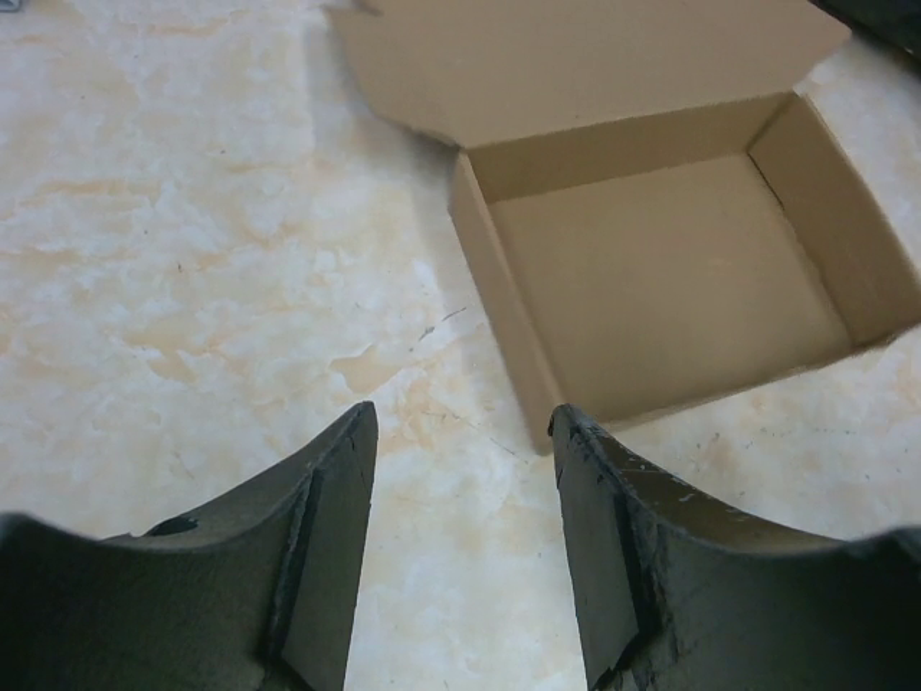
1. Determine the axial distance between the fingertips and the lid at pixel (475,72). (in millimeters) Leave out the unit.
304
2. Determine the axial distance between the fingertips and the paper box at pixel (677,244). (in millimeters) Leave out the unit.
240
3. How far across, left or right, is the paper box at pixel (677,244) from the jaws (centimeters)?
right by 14.9
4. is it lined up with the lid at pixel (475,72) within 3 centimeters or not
no
